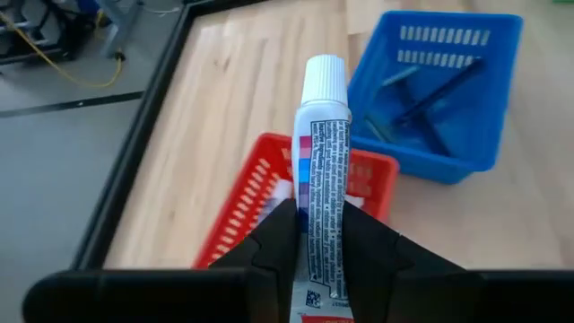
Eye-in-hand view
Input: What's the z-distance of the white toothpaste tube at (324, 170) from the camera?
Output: 8.9 centimeters
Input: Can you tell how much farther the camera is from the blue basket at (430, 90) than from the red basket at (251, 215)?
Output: 3.8 centimeters
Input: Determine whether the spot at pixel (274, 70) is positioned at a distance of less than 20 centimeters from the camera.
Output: Nope
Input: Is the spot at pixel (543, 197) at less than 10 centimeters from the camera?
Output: Nope
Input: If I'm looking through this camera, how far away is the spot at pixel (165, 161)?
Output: 33.0 centimeters
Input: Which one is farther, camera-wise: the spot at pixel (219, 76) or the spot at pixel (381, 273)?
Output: The spot at pixel (219, 76)
